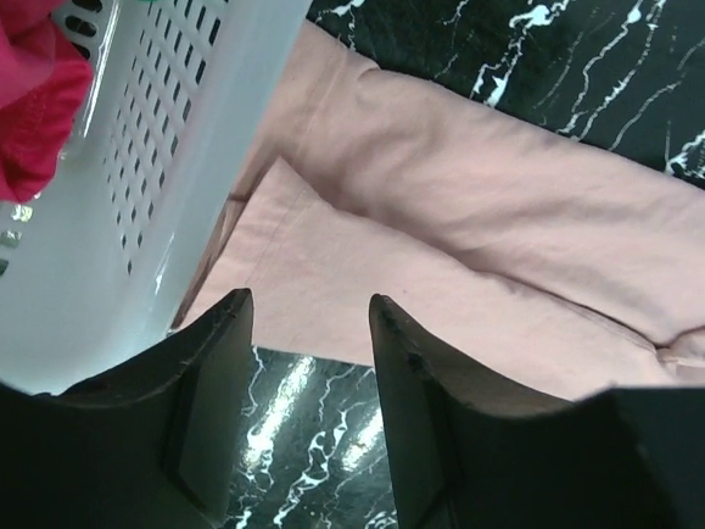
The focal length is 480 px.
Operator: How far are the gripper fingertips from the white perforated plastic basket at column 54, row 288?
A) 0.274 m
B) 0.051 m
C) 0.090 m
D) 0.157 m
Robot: C
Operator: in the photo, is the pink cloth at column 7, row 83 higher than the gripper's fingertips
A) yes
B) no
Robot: A
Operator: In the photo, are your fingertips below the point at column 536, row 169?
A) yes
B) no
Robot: A
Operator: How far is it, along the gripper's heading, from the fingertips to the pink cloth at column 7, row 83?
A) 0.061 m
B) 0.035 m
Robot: B
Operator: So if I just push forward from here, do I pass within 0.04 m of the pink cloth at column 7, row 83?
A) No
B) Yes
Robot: A
